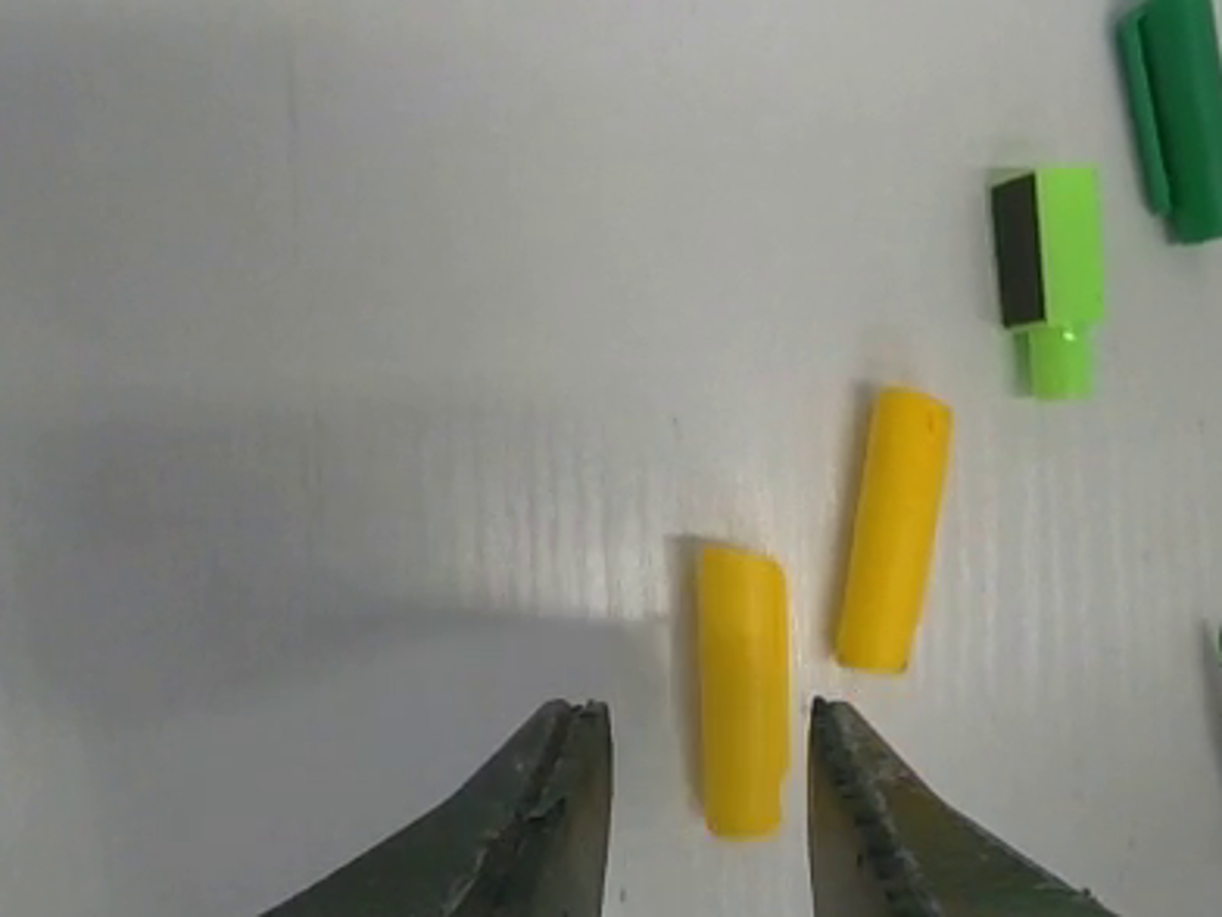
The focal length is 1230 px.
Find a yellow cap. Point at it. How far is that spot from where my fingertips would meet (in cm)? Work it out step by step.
Where the fingertips would meet: at (706, 728), depth ≈ 14.9 cm
Yellow cap: at (902, 481), depth ≈ 17.6 cm
Ahead = object depth − fingertip depth = 17.6 − 14.9 = 2.7 cm
Right of the fingertips ≈ 2.8 cm
Down from the fingertips ≈ -3.2 cm
Total distance = √(ahead² + right² + down²) = √(2.7² + 2.8² + (-3.2)²) = 5.0 cm
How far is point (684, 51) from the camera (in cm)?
16.9
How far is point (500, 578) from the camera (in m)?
0.17
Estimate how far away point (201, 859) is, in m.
0.15
